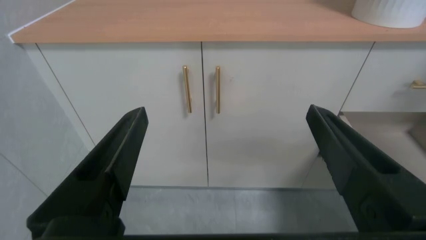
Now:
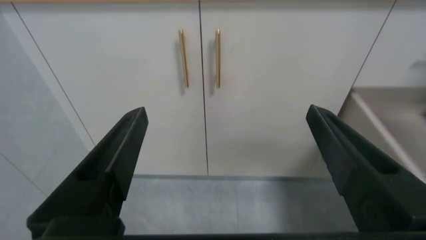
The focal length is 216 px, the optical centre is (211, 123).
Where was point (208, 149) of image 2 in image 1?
[209, 164]
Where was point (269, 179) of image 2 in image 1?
[267, 189]
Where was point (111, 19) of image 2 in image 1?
[122, 56]
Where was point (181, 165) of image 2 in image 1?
[183, 177]
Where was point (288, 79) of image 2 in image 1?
[282, 105]
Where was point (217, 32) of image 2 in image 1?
[218, 68]
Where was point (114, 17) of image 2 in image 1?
[125, 54]
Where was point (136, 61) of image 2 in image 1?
[144, 89]
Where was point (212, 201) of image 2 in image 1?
[212, 210]
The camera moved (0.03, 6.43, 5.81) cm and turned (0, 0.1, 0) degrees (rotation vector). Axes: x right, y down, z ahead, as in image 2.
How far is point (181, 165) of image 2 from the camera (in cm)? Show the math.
Same point in image 1: (183, 177)
Lens distortion: small
With the camera's turn undone = (183, 177) rotated by (0, -0.1, 0) degrees = (183, 177)
Parallax in y = 177 − 165 = 12 px
Pixels from centre = 177 − 123 = 54 px
Depth = (focal length × move down − pixels from centre × move ahead) ÷ parallax = (216 × 6.43 − 54 × 5.81) ÷ 12 = (1388.88 − 313.74) ÷ 12 = 1075.14 ÷ 12 = 89.6 cm
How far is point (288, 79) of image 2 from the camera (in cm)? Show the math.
Same point in image 1: (282, 105)
Lens distortion: small
With the camera's turn undone = (282, 105) rotated by (0, -0.1, 0) degrees = (282, 105)
Parallax in y = 105 − 79 = 26 px
Pixels from centre = 105 − 123 = -18 px
Depth = (focal length × move down − pixels from centre × move ahead) ÷ parallax = (216 × 6.43 − (-18) × 5.81) ÷ 26 = (1388.88 − (-104.58)) ÷ 26 = 1493.46 ÷ 26 = 57.4 cm
